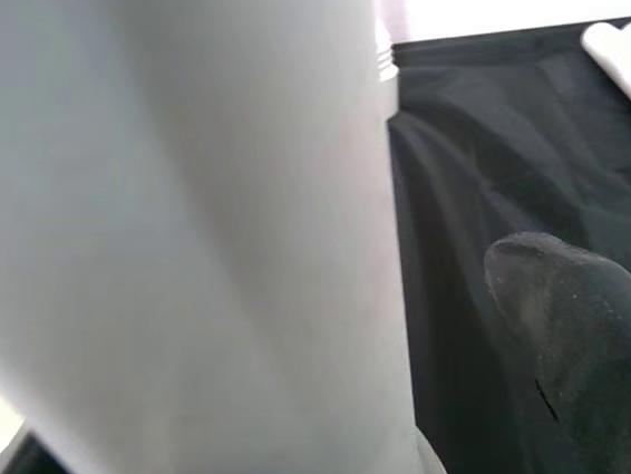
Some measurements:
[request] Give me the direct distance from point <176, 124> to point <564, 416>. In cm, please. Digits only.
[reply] 6.8
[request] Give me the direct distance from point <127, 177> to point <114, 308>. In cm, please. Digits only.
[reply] 1.2
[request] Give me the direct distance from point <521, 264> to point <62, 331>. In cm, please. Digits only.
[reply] 7.1
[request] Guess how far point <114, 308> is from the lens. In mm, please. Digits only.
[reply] 43
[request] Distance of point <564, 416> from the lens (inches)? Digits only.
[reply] 2.7
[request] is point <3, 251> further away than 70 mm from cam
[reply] no
